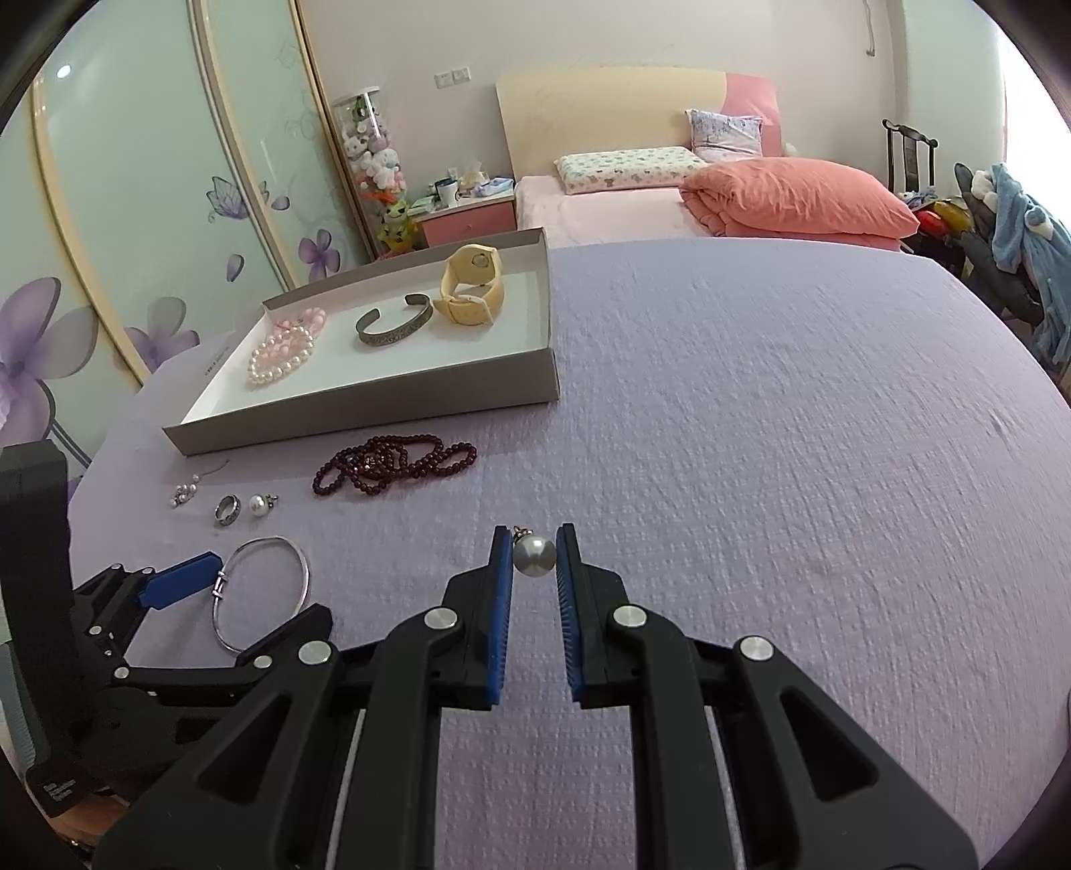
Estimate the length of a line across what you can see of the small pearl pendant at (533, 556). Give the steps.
Actual size ≈ 1.3 cm
Edges: (533, 576), (535, 533)
Size in pixels = sqrt((535 - 533)^2 + (576 - 533)^2) = 43 px
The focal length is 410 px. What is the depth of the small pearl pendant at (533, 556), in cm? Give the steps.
Depth = focal length * actual size / size in pixels = 410 * 1.3 / 43 = 12.4 cm
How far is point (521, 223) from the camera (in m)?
1.412
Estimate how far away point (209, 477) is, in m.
0.240
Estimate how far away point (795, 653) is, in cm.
11.4
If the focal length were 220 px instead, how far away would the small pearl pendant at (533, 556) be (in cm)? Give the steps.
Depth = focal length * actual size / size in pixels = 220 * 1.3 / 43 = 6.7 cm
